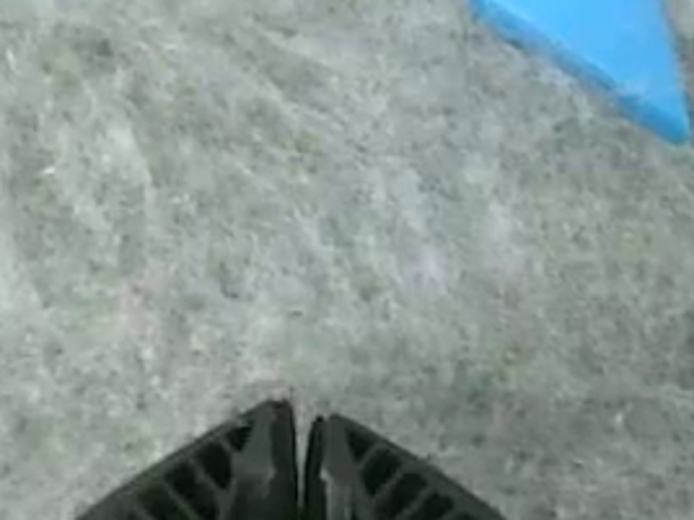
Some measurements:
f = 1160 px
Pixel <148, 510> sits 113 millimetres from the camera.
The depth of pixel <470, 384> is 154 millimetres.
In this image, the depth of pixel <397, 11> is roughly 160 millimetres.
